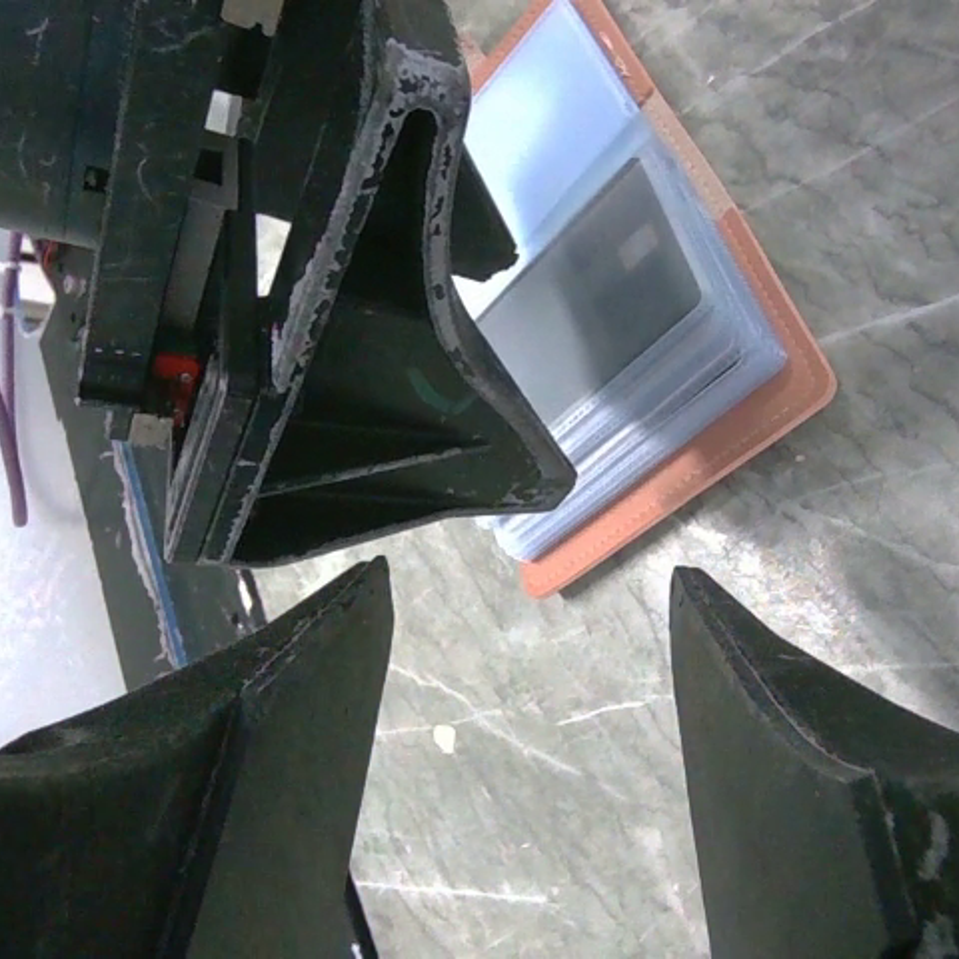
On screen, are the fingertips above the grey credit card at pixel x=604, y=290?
No

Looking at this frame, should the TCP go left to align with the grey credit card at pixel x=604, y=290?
No

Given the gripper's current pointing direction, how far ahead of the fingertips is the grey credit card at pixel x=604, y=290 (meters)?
0.097 m

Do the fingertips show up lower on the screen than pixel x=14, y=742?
No

